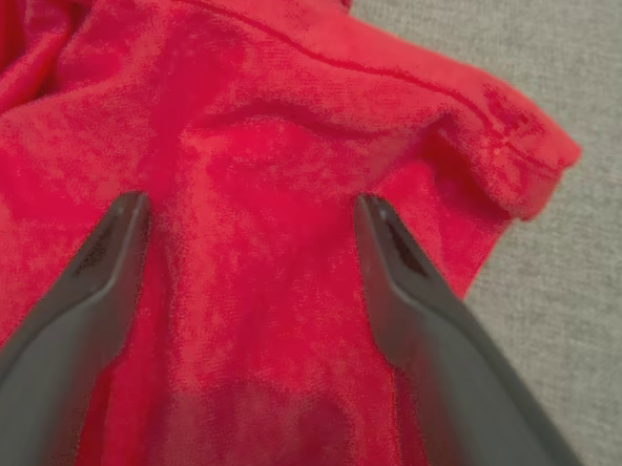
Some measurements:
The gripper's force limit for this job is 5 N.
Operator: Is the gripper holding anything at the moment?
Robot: No, its fingers are open and nothing is gripped between them.
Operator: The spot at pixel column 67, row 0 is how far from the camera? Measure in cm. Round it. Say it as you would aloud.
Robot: ten centimetres
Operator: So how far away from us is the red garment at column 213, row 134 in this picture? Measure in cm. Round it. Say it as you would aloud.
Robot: ten centimetres
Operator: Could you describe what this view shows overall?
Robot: A piece of bright red, soft-looking fabric lies in folds on a grey, woven-looking surface. Two dark grey gripper fingers reach in from the lower left and lower right, open over the cloth.
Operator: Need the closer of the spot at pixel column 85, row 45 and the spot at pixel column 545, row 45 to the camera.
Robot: the spot at pixel column 85, row 45
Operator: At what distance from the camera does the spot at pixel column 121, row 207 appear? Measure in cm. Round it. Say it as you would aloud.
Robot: nine centimetres
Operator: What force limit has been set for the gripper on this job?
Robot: 5 N
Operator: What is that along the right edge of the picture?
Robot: It is a plain grey surface with a woven-looking texture.
